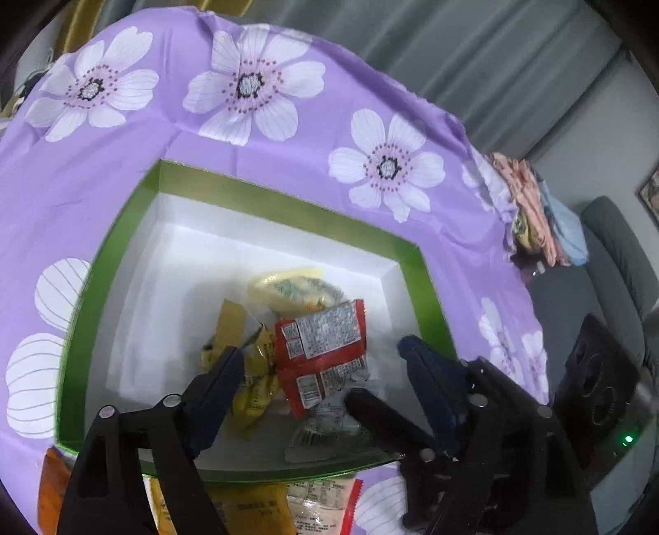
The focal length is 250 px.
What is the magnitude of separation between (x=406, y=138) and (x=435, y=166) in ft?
0.283

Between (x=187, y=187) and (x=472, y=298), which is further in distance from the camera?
(x=472, y=298)

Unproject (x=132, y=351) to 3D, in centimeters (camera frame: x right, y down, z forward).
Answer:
(-13.6, 4.9, 13.3)

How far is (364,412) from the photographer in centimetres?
10.4

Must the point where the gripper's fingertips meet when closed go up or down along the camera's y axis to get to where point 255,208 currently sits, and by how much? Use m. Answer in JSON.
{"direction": "up", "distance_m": 0.097}

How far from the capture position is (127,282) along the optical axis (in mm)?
145

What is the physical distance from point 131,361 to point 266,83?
1.334ft

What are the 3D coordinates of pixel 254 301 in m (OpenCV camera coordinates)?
(-0.062, 0.018, 0.209)

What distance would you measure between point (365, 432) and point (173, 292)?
17.8cm

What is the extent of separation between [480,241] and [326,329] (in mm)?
528

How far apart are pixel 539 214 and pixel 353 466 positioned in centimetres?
79.4

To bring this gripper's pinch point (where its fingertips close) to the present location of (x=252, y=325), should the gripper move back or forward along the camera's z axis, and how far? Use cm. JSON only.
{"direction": "forward", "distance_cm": 2.1}

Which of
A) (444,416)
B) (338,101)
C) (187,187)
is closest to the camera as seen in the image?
(444,416)

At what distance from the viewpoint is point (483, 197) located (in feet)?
1.621

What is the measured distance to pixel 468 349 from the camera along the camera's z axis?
333mm

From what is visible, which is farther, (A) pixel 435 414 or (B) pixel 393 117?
(B) pixel 393 117

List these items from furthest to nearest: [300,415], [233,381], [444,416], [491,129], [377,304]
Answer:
[491,129] > [377,304] > [300,415] > [233,381] > [444,416]

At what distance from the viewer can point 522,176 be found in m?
0.547

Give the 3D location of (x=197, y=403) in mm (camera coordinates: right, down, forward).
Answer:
(-42, 40, 67)

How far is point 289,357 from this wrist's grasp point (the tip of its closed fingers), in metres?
0.030

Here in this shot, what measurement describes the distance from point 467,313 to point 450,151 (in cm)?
34.1

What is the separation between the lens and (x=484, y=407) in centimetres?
6.2

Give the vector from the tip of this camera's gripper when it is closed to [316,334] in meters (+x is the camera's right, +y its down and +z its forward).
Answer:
(-0.006, -0.001, 0.026)

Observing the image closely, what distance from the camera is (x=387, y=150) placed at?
426 mm

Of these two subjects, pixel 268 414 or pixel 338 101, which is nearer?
pixel 268 414

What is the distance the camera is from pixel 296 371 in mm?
145

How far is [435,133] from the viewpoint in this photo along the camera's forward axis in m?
0.413
